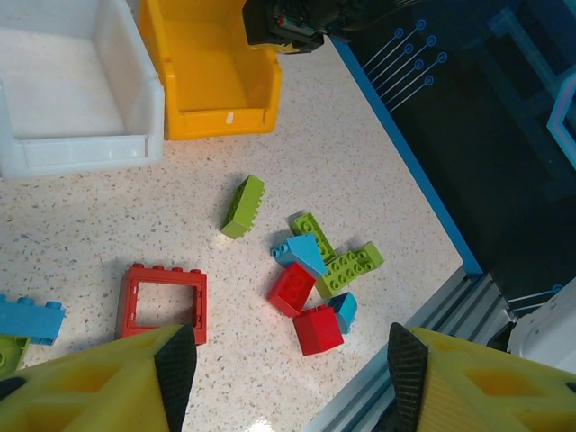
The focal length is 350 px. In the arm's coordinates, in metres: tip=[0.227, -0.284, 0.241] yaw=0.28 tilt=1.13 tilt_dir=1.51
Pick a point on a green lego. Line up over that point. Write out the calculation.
Green lego: pixel (238, 222)
Going straight down, the gripper lands at: (112, 394)
Offset right in the image ≈ 0.072 m
Offset up in the image ≈ 0.154 m
Image right, in the arm's axes = (cos(yaw), sin(yaw)) = (cos(0.28), sin(0.28)) = (0.961, 0.276)
Image up, in the arm's axes = (-sin(yaw), cos(yaw)) = (-0.276, 0.961)
Move = offset right * image right + offset up * image up = 0.072 * (0.961, 0.276) + 0.154 * (-0.276, 0.961) = (0.027, 0.168) m
Target = tip + move = (0.227, -0.284) + (0.027, 0.168) = (0.254, -0.116) m
Length of the move = sqrt(0.027^2 + 0.168^2) = 0.170 m
Already lined up (within 0.02 m)? 0.170 >= 0.02, so no
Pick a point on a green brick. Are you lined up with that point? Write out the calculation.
Green brick: pixel (345, 269)
Going straight down, the gripper lands at: (112, 394)
Offset right in the image ≈ 0.218 m
Offset up in the image ≈ 0.143 m
Image right, in the arm's axes = (cos(yaw), sin(yaw)) = (cos(0.28), sin(0.28)) = (0.961, 0.276)
Image up, in the arm's axes = (-sin(yaw), cos(yaw)) = (-0.276, 0.961)
Move = offset right * image right + offset up * image up = 0.218 * (0.961, 0.276) + 0.143 * (-0.276, 0.961) = (0.170, 0.198) m
Target = tip + move = (0.227, -0.284) + (0.170, 0.198) = (0.397, -0.086) m
Length of the move = sqrt(0.170^2 + 0.198^2) = 0.261 m
Lined up (within 0.02 m)? 0.261 >= 0.02, so no
